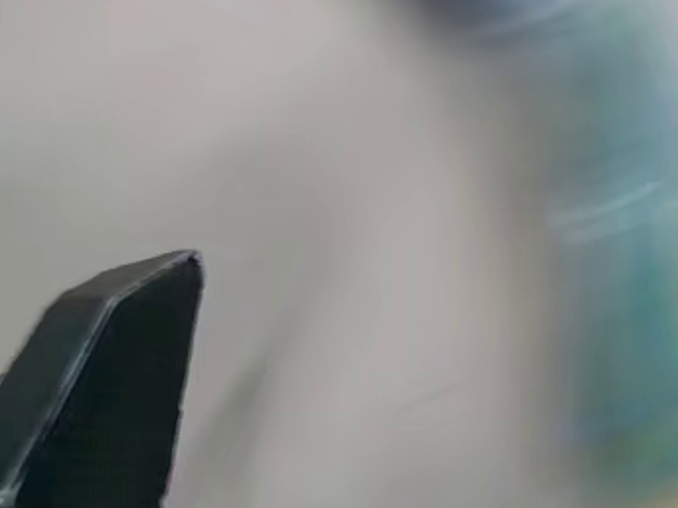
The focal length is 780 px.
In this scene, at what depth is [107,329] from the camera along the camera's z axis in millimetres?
74

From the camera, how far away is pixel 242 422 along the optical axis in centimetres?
14.4

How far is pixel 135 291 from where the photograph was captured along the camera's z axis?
0.08 metres

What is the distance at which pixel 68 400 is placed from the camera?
2.65 inches

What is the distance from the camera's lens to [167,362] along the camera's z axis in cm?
8.9

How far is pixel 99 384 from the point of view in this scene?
7.3 centimetres
